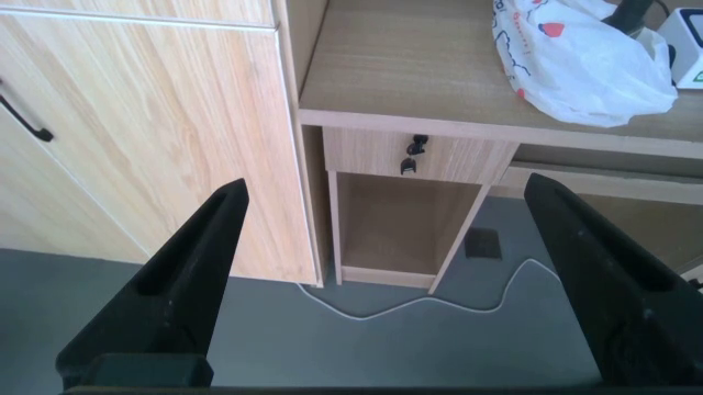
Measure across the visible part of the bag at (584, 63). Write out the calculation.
Real size ≈ 23.3 cm
Edges: (503, 63), (668, 63)
Size in the image = 668 − 503 = 165 px
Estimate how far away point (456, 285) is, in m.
1.08
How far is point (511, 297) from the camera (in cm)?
106.5
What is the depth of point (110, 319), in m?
0.07
